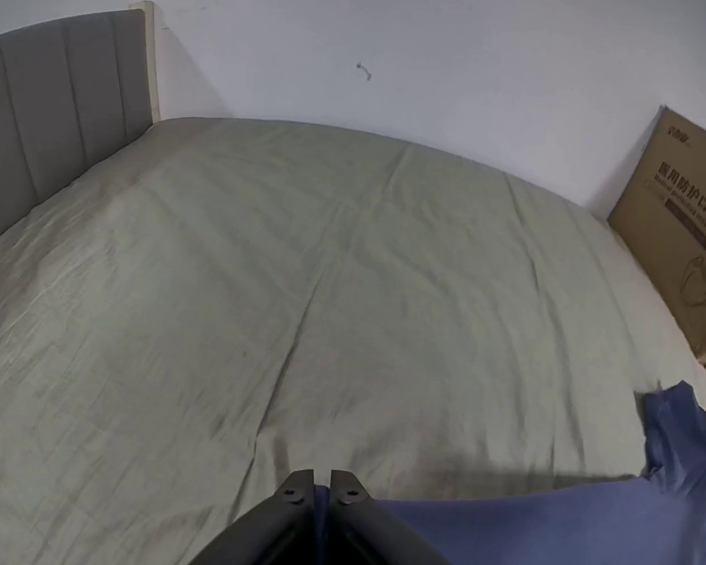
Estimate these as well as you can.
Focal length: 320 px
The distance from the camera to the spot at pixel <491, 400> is 255 mm.
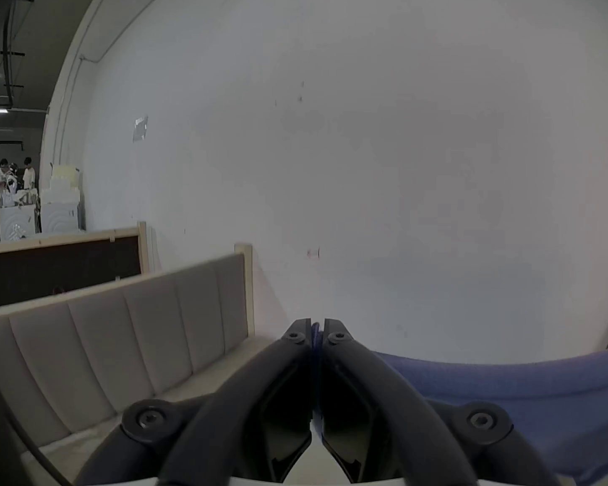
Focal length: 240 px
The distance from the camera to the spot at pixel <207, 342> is 738 mm.
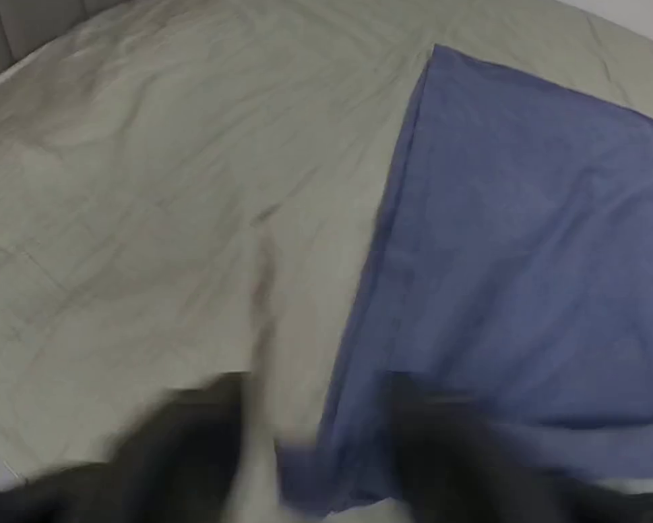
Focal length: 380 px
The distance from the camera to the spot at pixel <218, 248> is 230 mm.
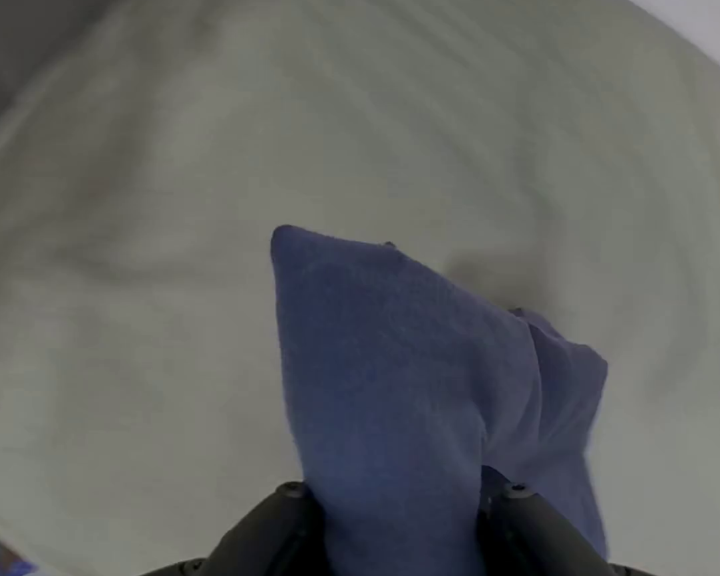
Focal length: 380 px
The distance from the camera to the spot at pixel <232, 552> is 64 mm.
